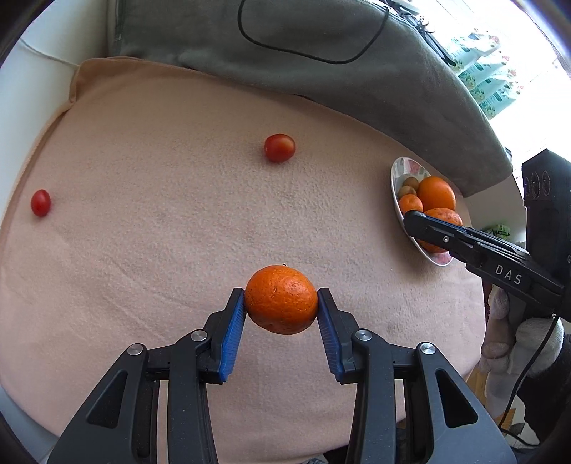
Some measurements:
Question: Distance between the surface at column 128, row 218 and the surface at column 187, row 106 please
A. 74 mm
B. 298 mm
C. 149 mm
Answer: C.

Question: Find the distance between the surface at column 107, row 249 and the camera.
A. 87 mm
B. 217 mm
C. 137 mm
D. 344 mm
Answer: C.

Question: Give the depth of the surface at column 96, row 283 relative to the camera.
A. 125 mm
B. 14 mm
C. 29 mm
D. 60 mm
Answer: A.

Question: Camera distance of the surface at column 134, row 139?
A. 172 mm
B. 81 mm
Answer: A.

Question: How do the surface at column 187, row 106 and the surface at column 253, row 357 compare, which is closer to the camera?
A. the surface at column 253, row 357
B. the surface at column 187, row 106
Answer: A.

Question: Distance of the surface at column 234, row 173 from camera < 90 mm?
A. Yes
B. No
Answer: B.

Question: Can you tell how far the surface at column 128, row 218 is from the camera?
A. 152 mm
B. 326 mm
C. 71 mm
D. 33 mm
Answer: A.

